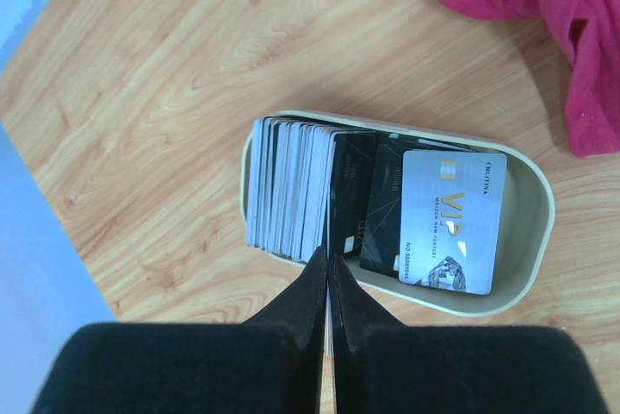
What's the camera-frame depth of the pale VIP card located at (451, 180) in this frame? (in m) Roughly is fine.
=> Approx. 0.21m
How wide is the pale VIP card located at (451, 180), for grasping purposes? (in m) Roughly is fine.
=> Approx. 0.06m
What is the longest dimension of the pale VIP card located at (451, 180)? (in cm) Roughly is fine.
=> Approx. 8cm
